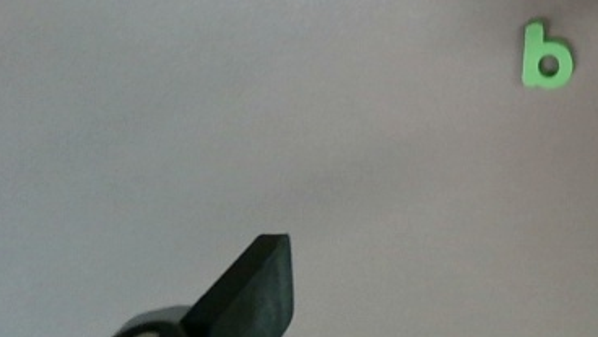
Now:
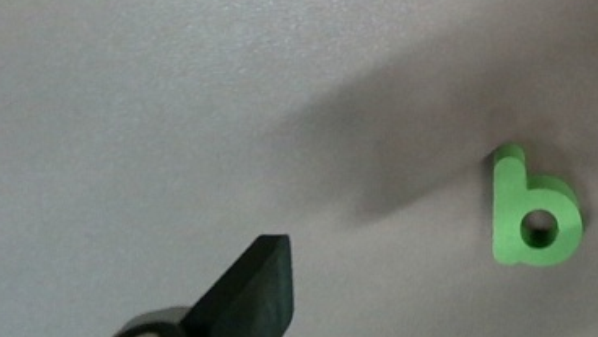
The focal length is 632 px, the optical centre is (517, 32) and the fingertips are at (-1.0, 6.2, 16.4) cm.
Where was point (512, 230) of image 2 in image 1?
[533, 65]
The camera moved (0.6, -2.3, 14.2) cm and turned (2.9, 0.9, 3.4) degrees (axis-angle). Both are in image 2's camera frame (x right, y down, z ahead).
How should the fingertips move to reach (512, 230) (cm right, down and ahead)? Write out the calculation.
In image 1: (533, 65)
Lens distortion: small
Corrected for the turn = (533, 65) rotated by (-2.9, -0.9, -3.4) degrees = (526, 96)
Shift in y = 96 - 230 = -134 px
Pixels from centre = 96 - 32 = 64 px
Depth = (focal length * move down - pixels from centre * move ahead) / shift = (632 * (-2.3) - 64 * 14.2) / (-134) = (-1453.6 - 908.8) / (-134) = -2362.4 / (-134) = 17.6 cm
Right of the camera = (x - centre x) * depth / focal length = (512 - 517) * 17.6 / 632 = -0.1 cm
Down from the camera = (y - centre y) * depth / focal length = (230 - 32) * 17.6 / 632 = 5.5 cm
Offset = (right, down, depth) - fingertips = (-0.1, 5.5, 17.6) - (-1.0, 6.2, 16.4) = (0.9, -0.7, 1.2) cm
Between the fingers? maybe
